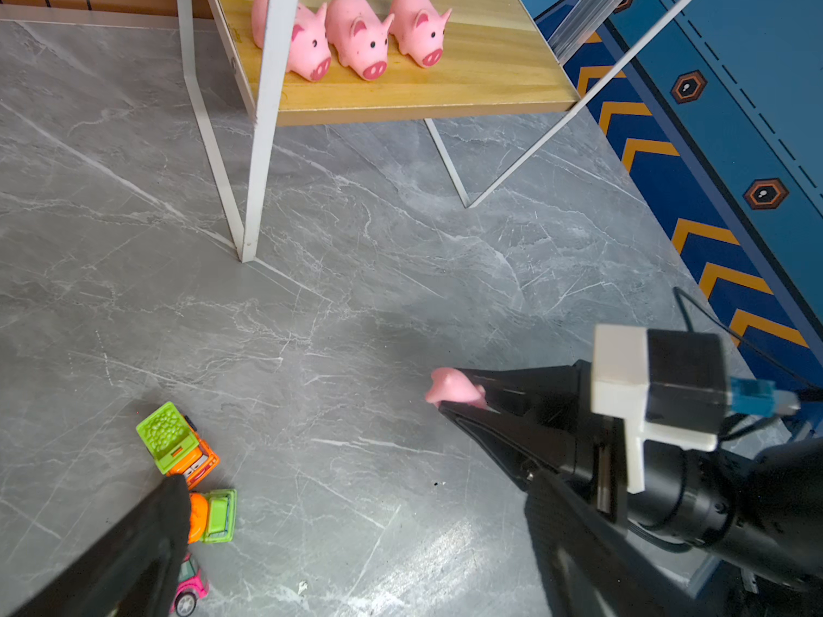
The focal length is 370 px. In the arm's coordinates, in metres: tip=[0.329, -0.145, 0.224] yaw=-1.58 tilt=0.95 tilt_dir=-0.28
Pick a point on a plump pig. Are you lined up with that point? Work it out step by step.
Plump pig: at (358, 36)
Going straight down, the gripper lands at: (259, 478)
Error right in the image ≈ 0.011 m
Error up in the image ≈ 0.214 m
Image right, in the arm's axes = (cos(yaw), sin(yaw)) = (cos(-1.58), sin(-1.58)) = (-0.009, -1.000)
Image up, in the arm's axes = (-sin(yaw), cos(yaw)) = (1.000, -0.009)
Move = error right · image right + error up · image up = 0.011 · (-0.009, -1.000) + 0.214 · (1.000, -0.009) = (0.214, -0.013) m
New position = tip + move = (0.329, -0.145) + (0.214, -0.013) = (0.543, -0.158) m
Distance to move = √(0.214² + (-0.013)²) = 0.214 m
Lined up (within 0.02 m)? 0.214 ≥ 0.02, so no
